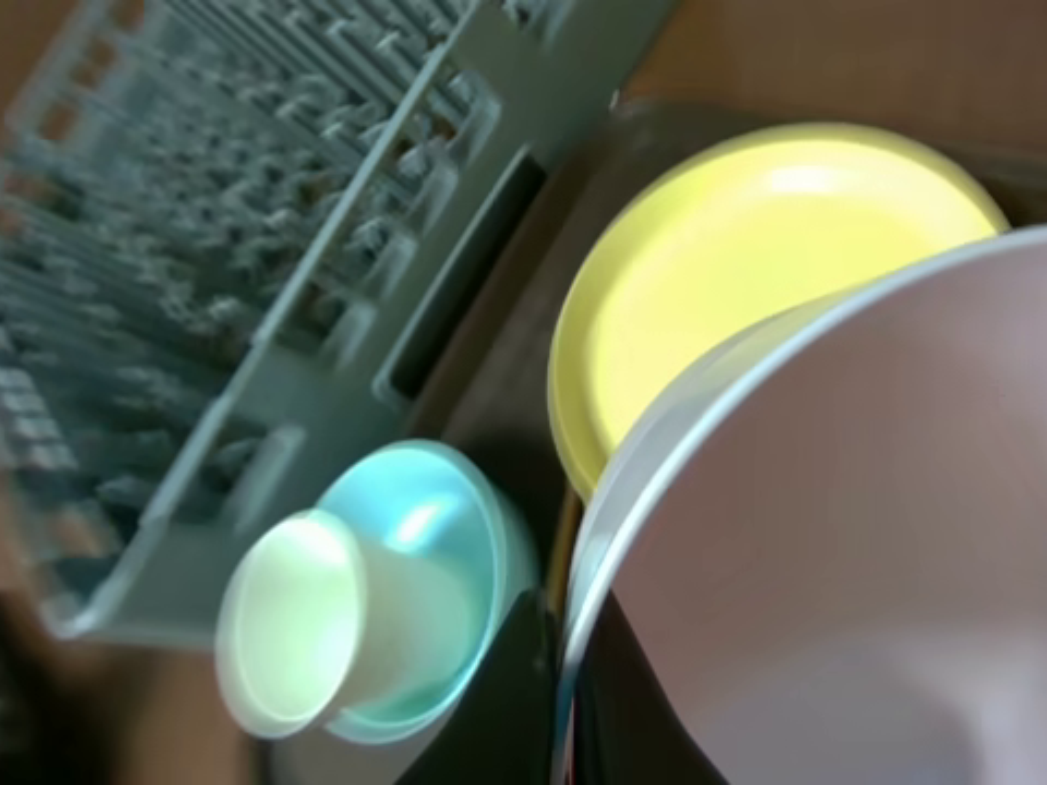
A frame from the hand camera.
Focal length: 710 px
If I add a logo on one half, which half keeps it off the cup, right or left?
right
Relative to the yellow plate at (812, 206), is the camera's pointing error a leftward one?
yes
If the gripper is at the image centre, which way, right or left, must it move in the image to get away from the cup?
right
